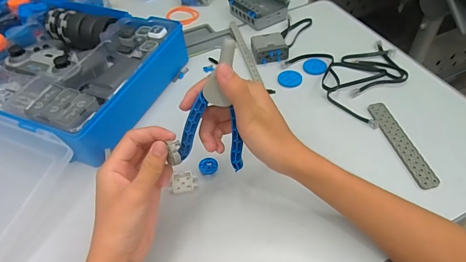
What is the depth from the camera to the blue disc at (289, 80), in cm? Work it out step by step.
Opposite edges: (277, 79), (302, 79)
Actual size across the line of sight ~ 4.1 cm
Size in pixels = 302 - 277 = 25 px
Focal length ~ 320 px
Depth = focal length * actual size / size in pixels = 320 * 4.1 / 25 = 52.5 cm
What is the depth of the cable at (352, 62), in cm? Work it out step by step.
Opposite edges: (284, 64), (376, 124)
Actual size across the line of sight ~ 17.8 cm
Size in pixels = sqrt((376 - 284)**2 + (124 - 64)**2) = 110 px
Depth = focal length * actual size / size in pixels = 320 * 17.8 / 110 = 51.8 cm
